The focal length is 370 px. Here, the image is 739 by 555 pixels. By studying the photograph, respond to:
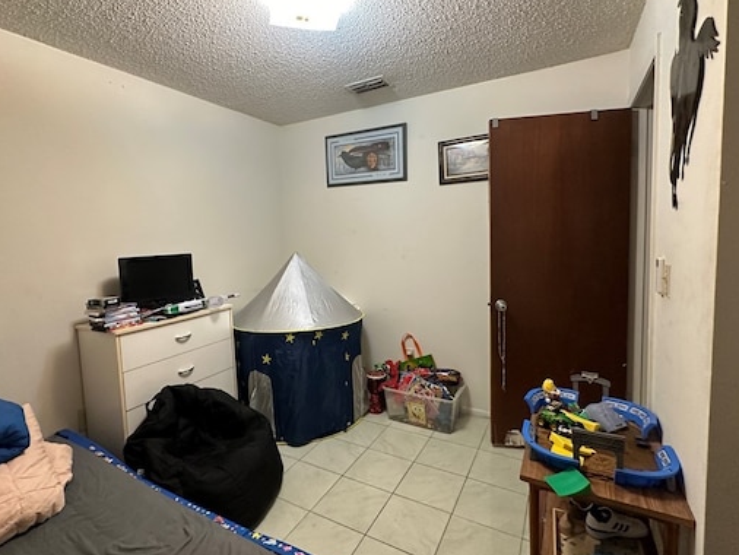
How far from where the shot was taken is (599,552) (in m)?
1.28

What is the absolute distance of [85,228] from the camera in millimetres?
1894

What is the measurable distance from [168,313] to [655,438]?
2.21m

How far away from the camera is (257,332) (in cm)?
238

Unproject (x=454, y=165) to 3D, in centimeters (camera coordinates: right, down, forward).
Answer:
(59, -80, 262)

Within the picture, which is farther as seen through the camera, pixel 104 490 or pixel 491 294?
pixel 491 294

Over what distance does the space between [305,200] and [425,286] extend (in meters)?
1.31

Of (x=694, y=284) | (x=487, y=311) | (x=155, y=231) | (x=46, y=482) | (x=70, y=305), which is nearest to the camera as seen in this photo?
(x=694, y=284)

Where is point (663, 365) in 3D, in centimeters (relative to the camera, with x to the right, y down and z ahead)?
(102, 30, 138)

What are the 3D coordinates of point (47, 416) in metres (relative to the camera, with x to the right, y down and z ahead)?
(-1.65, 0.71, 1.80)

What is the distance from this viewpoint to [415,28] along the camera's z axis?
177 centimetres

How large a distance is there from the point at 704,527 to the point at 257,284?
2815mm

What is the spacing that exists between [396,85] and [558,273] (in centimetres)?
159

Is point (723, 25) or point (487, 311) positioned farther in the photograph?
point (487, 311)

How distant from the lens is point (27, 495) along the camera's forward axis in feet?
3.72

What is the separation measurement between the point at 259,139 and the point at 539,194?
2.25 meters

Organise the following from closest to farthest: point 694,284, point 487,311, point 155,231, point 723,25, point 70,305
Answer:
point 723,25, point 694,284, point 70,305, point 155,231, point 487,311

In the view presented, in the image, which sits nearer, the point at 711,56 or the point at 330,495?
the point at 711,56

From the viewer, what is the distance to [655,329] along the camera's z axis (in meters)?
1.53

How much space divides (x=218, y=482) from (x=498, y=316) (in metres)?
1.72

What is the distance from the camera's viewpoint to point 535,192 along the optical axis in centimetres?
212

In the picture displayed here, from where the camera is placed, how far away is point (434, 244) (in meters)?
2.76

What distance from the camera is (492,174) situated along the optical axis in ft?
7.14
